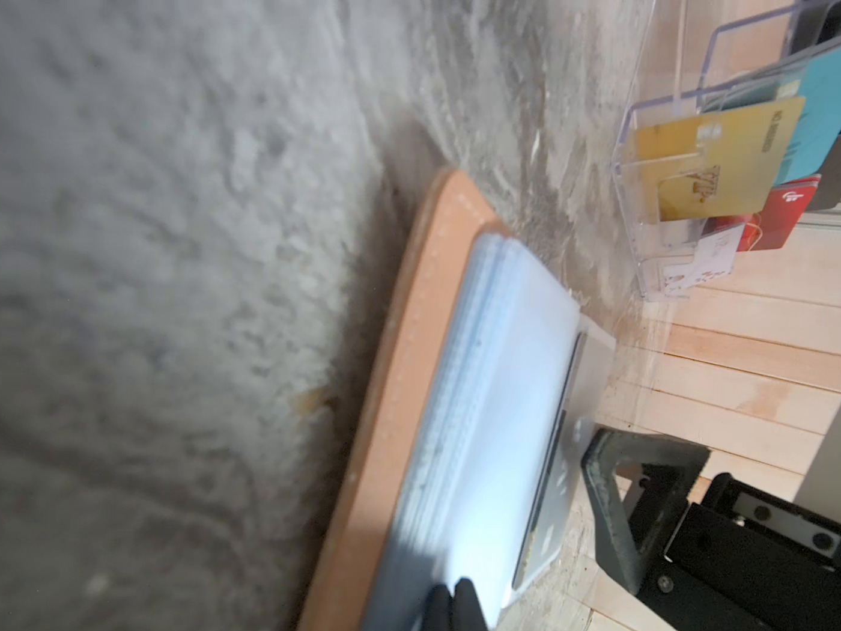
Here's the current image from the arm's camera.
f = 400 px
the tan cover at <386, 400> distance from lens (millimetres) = 65
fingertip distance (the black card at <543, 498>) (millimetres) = 60
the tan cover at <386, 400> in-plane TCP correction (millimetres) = left: 10, up: 55
